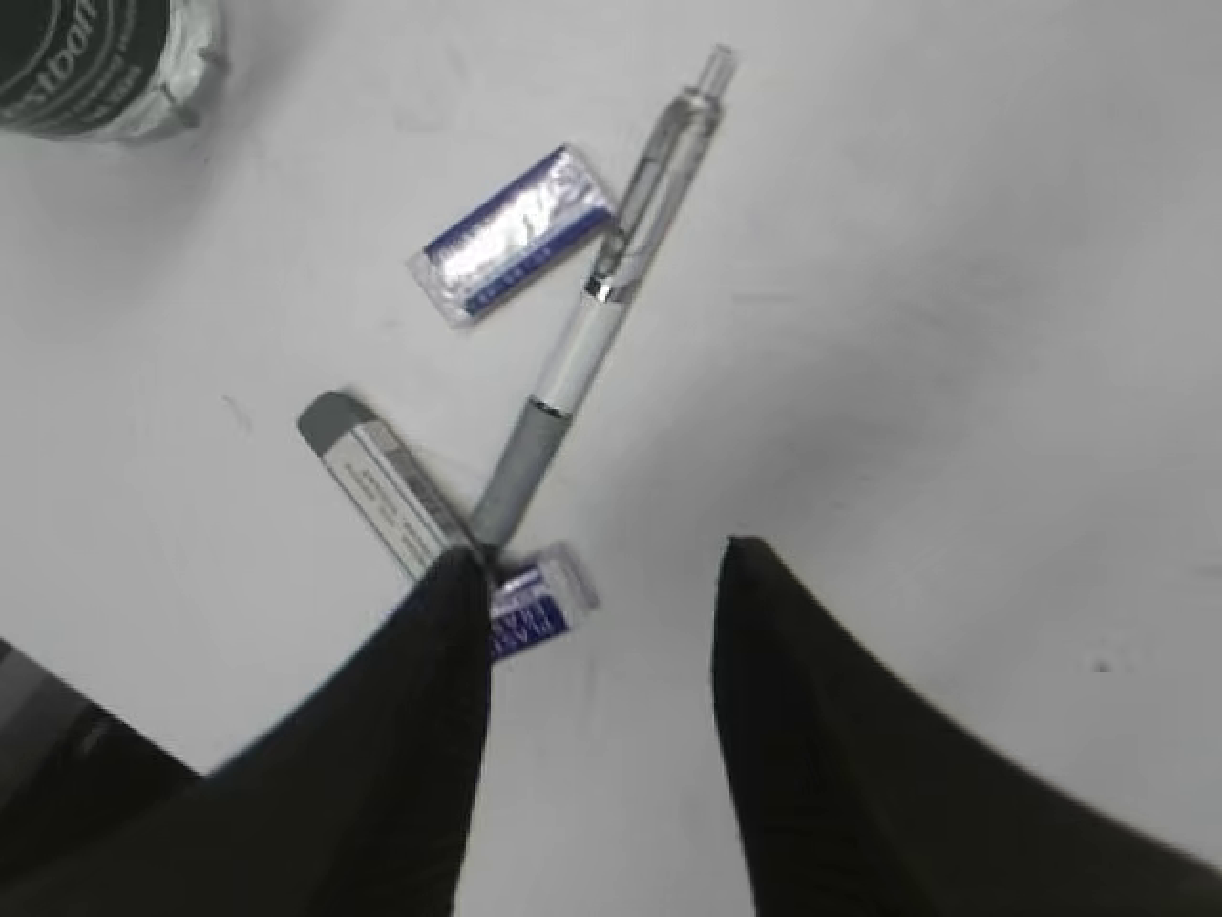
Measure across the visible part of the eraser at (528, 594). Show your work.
Real span ≈ 2.0 cm
Edges: (516, 570), (550, 638)
Span in the image = √((550 - 516)² + (638 - 570)²) = 76 px
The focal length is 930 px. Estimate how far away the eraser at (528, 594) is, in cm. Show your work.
Distance from the camera = focal length × real span / span in the image = 930 × 2.0 / 76 = 24.5 cm
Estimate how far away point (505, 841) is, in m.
0.26
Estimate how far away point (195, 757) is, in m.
0.26
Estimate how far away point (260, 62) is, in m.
0.22
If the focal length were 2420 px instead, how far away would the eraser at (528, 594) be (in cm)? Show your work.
Distance from the camera = focal length × real span / span in the image = 2420 × 2.0 / 76 = 63.7 cm
